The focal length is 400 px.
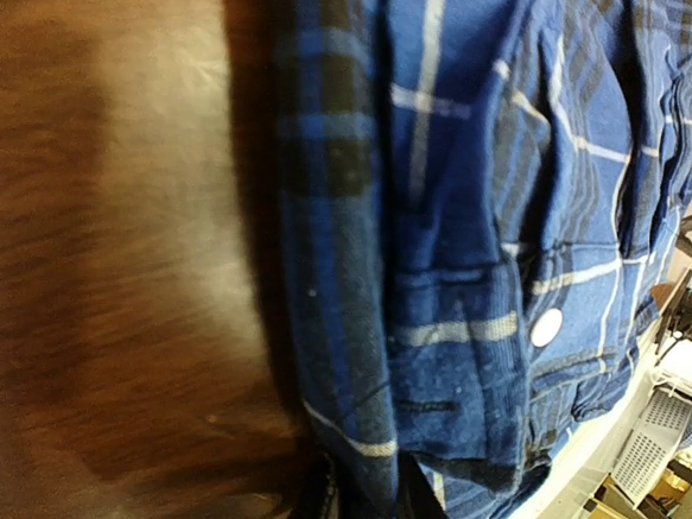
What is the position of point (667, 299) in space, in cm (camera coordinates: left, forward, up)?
(-38.2, 36.8, -4.7)

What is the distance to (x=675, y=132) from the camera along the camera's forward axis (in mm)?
133

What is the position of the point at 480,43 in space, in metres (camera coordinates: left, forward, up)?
(-0.024, 0.062, 0.039)

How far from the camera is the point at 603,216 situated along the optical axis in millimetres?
112

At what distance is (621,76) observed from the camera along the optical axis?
0.322 feet

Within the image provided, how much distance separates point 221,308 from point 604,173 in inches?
4.62

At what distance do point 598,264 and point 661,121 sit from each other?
68 mm

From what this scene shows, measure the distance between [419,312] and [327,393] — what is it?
0.071ft

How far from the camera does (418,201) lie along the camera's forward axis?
2.54 inches

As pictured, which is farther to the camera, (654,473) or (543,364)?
(654,473)

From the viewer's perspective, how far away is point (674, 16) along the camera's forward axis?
0.364 ft

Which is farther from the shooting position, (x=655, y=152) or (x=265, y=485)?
(x=655, y=152)

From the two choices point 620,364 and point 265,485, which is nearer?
point 265,485

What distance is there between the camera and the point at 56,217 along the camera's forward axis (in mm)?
45

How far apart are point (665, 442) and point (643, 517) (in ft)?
8.361

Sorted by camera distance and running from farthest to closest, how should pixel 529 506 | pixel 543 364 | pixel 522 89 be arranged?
pixel 529 506 > pixel 543 364 > pixel 522 89

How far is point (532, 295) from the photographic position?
9.5cm

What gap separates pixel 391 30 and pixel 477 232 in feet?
0.112

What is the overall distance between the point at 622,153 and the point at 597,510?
304.7 centimetres

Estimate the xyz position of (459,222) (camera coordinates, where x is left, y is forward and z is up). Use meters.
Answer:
(-0.018, 0.060, 0.006)

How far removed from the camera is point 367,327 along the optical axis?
6.2 cm

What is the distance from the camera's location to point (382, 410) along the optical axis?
0.218 feet

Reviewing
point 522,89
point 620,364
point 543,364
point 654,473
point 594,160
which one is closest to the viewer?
point 522,89
